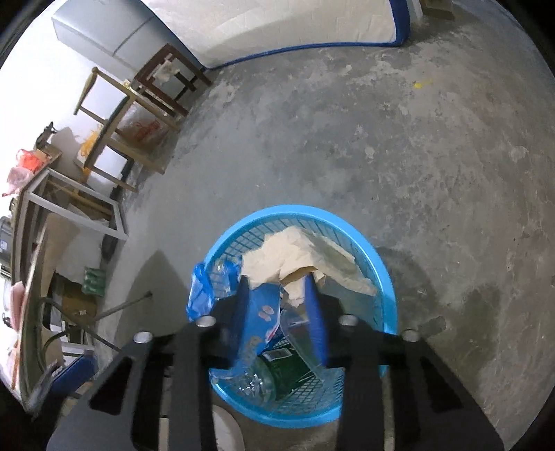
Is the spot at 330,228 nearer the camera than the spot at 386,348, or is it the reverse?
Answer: The spot at 386,348 is nearer the lens.
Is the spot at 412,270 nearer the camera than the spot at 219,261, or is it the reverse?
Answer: The spot at 219,261 is nearer the lens.
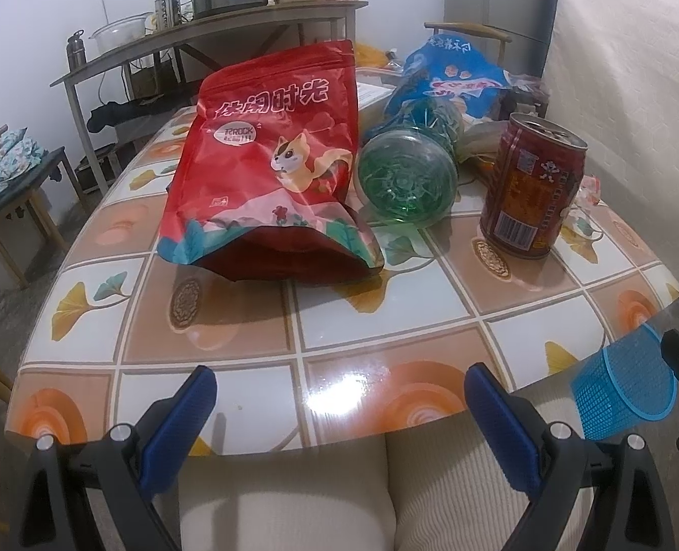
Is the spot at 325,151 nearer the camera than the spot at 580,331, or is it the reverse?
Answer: The spot at 580,331 is nearer the lens.
